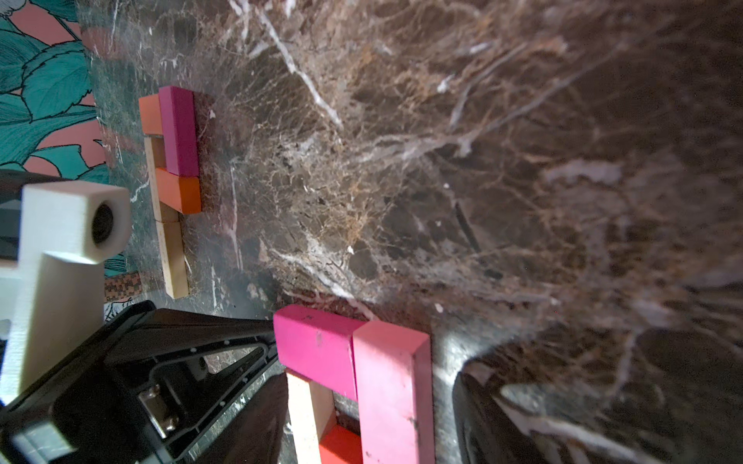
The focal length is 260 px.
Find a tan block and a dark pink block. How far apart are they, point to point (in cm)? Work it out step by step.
Tan block: pixel (168, 229), depth ≈ 25.9 cm
Dark pink block: pixel (176, 99), depth ≈ 19.3 cm
Offset in the image plane ≈ 10.5 cm
Depth offset = 25.9 − 19.3 = 6.6 cm
Total distance = √(offset in the image plane² + depth offset²) = √(10.5² + 6.6²) = 12.4 cm
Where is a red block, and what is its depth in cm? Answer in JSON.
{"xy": [341, 442], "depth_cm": 13.5}
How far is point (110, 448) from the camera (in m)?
0.117
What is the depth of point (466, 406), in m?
0.082
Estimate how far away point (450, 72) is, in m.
0.083
